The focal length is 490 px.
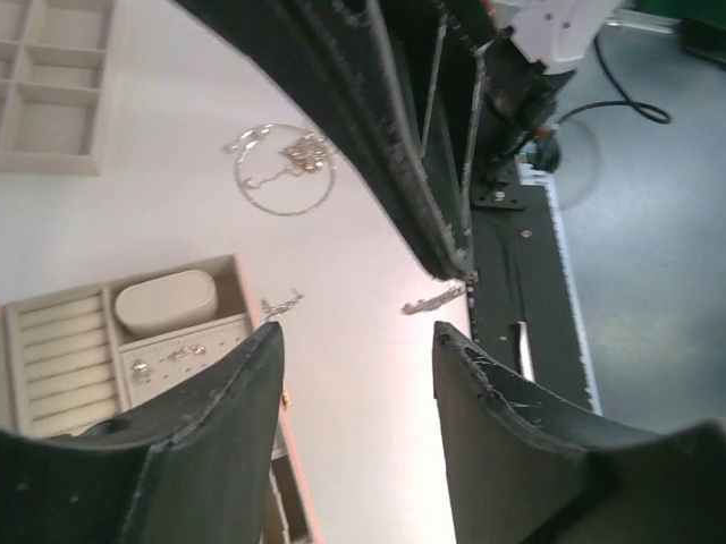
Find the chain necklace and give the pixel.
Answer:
[283, 170]

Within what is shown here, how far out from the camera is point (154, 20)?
0.573 m

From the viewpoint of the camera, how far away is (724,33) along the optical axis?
784 millimetres

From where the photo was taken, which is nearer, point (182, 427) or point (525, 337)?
point (182, 427)

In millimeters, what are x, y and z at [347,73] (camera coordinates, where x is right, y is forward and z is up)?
(-4, 129, 53)

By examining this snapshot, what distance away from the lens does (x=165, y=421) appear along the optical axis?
75 millimetres

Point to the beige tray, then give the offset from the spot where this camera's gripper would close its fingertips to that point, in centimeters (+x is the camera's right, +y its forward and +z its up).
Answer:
[19, 83], offset (-33.7, 32.8, 20.5)

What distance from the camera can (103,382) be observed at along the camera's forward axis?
13.84 inches

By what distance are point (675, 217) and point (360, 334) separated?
44.5 cm

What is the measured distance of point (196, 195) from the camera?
0.498 m

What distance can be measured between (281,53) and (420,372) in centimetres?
38.4

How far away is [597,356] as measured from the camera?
516 millimetres

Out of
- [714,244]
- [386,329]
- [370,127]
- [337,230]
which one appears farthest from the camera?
[714,244]

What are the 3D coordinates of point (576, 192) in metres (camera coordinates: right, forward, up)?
(0.264, 0.600, 0.099)

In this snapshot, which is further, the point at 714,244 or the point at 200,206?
the point at 714,244

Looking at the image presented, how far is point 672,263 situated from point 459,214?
0.558 metres

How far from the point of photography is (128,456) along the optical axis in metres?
0.049

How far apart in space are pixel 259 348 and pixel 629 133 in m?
0.700

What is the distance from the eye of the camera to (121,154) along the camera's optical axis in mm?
498
